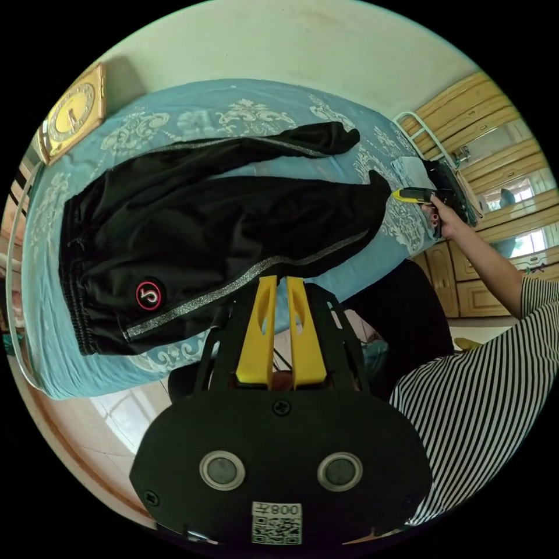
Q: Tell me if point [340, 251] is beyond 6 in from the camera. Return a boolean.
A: True
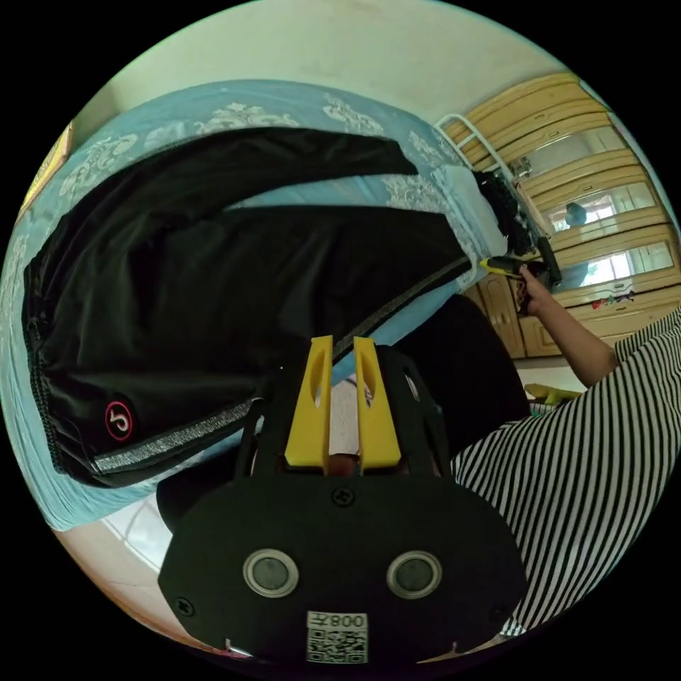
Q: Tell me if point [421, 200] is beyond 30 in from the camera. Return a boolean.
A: False
